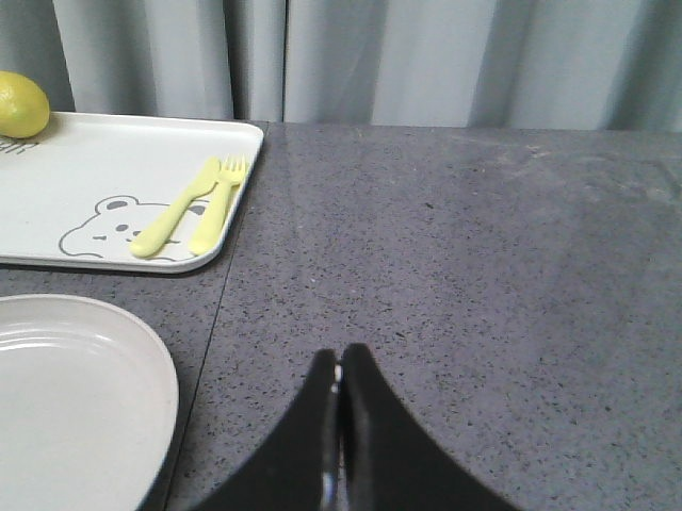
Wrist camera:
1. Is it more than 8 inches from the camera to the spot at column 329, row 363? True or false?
false
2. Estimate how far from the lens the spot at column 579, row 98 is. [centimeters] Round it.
66
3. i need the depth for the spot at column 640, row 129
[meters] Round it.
0.69
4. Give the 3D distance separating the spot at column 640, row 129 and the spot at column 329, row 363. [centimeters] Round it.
73
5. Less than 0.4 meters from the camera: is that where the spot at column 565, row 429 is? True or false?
true
